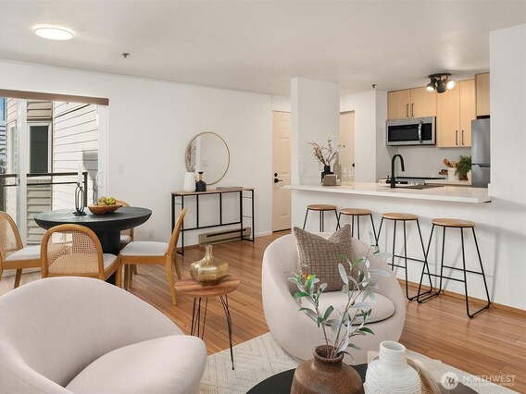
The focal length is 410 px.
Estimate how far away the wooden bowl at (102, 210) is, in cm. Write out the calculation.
Endpoints: (87, 207), (122, 206)
True size ≈ 30.3 cm
Apparent size = √((122 - 87)² + (207 - 206)²) = 35 px
Depth = focal length · true size / apparent size = 410 · 30.3 / 35 = 354.9 cm
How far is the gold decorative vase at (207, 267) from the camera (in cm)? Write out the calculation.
Endpoints: (204, 247), (228, 275)
True size ≈ 20.9 cm
Apparent size = √((228 - 204)² + (275 - 247)²) = 37 px
Depth = focal length · true size / apparent size = 410 · 20.9 / 37 = 231.6 cm
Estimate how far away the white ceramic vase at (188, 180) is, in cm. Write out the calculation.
Endpoints: (190, 171), (188, 191)
True size ≈ 27.1 cm
Apparent size = √((190 - 188)² + (191 - 171)²) = 20 px
Depth = focal length · true size / apparent size = 410 · 27.1 / 20 = 555.5 cm
